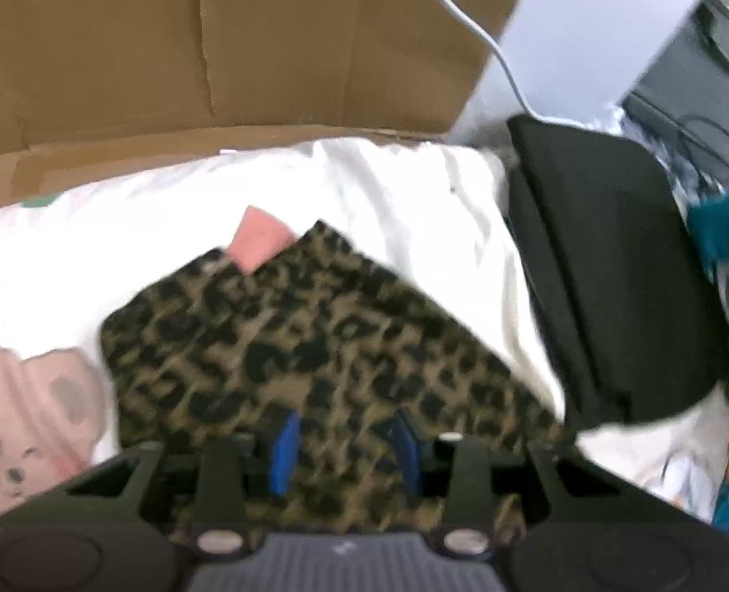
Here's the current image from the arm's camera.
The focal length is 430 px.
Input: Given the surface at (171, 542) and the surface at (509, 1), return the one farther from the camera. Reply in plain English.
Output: The surface at (509, 1) is deeper.
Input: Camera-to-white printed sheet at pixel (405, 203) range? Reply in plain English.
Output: Around 34.0 cm.
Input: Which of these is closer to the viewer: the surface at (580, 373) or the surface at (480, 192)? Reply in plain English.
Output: Should be the surface at (580, 373).
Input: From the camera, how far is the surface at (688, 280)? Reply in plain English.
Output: Approximately 33.4 cm.
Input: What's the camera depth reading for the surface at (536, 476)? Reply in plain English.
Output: I'd say 8.0 cm.
